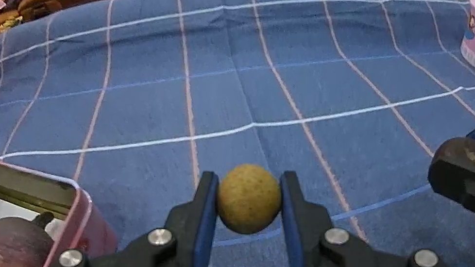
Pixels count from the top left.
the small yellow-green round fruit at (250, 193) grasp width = 1.0 inches
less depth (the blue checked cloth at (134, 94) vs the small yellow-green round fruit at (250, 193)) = The small yellow-green round fruit
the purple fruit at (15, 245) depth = 3.8 inches
